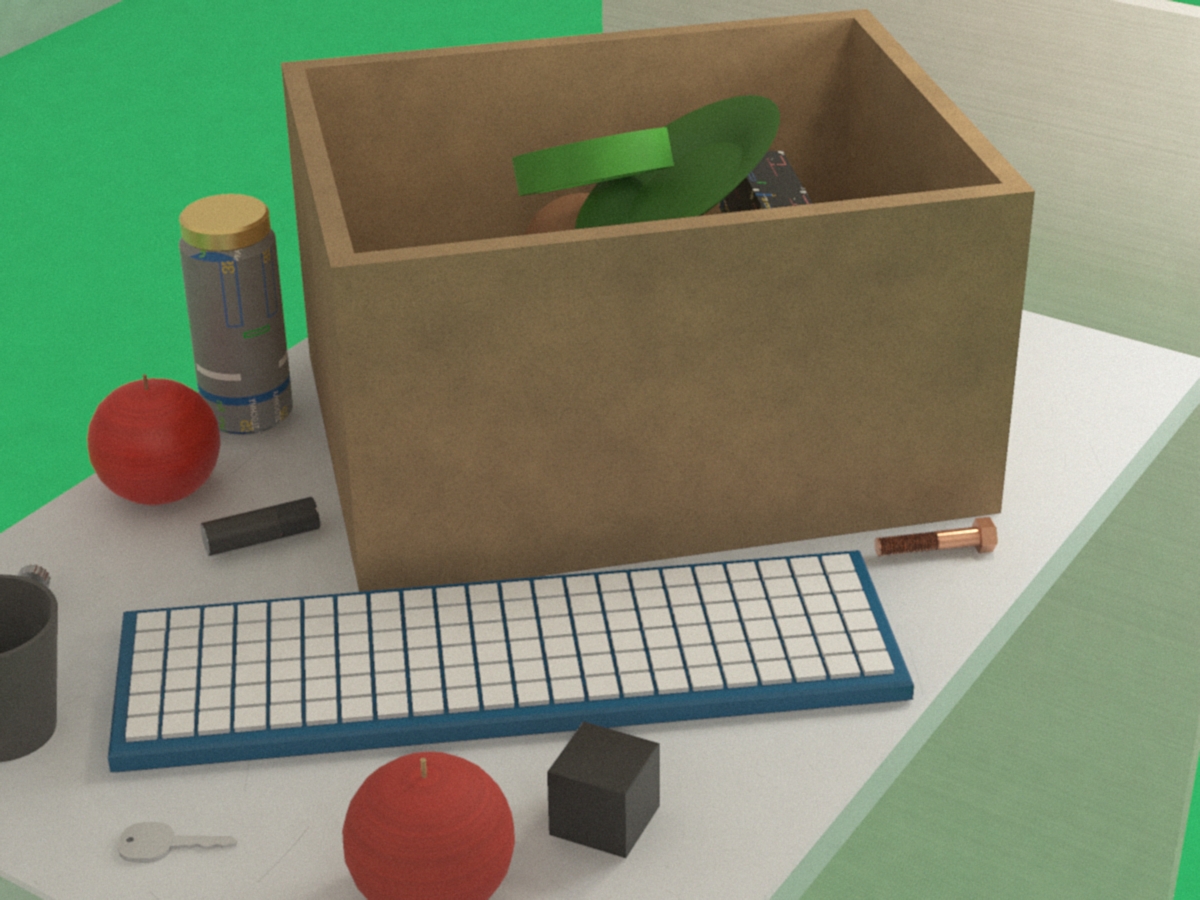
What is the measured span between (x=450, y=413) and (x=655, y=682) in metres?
0.191

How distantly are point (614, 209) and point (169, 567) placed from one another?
35.6 centimetres

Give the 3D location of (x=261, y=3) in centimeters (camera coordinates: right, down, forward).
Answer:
(-75.4, -99.4, 474.0)

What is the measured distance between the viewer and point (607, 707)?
3.760 ft

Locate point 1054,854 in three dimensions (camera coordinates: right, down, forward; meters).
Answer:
(0.407, 0.362, 1.907)

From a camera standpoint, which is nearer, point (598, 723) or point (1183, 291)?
point (598, 723)

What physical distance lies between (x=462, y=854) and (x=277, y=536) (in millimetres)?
365

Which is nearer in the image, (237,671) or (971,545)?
(237,671)

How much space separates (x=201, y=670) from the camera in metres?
1.178

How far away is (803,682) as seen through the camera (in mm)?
1162

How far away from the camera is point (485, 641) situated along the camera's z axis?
3.914ft

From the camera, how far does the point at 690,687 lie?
1160 millimetres

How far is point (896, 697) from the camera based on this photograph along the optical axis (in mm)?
1165

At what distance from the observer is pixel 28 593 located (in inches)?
45.18

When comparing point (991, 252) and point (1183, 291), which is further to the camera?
point (1183, 291)

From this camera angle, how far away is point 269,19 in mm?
4655

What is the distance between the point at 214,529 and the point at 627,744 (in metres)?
0.340
